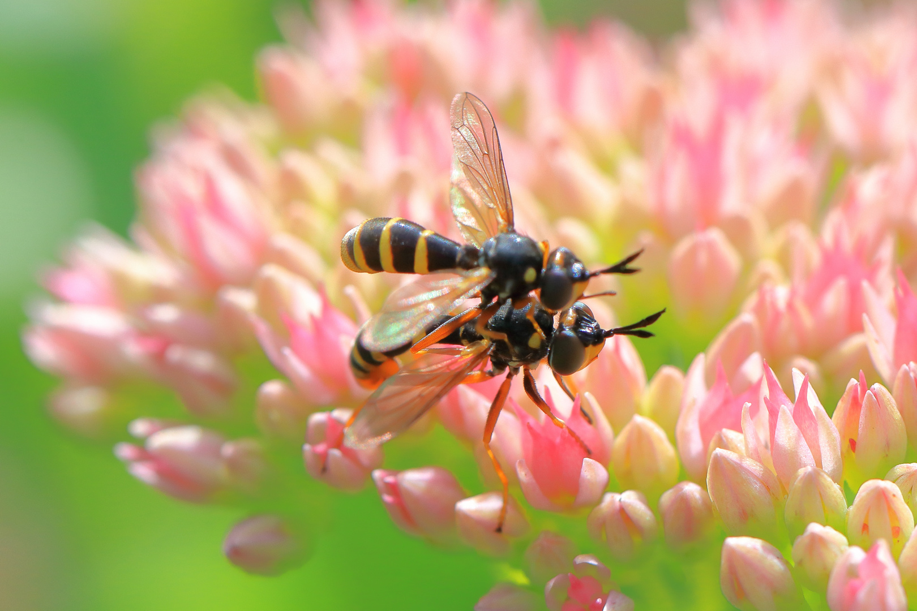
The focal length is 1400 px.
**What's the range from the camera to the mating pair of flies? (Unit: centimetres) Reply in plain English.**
Seen from the camera, the mating pair of flies lies at a depth of 6.3 cm.

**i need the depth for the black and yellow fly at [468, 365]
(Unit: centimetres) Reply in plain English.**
Looking through the camera, the black and yellow fly at [468, 365] is about 6.2 cm away.

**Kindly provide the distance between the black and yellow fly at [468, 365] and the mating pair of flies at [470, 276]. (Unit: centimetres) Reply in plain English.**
The actual distance between the black and yellow fly at [468, 365] and the mating pair of flies at [470, 276] is close to 0.4 cm.

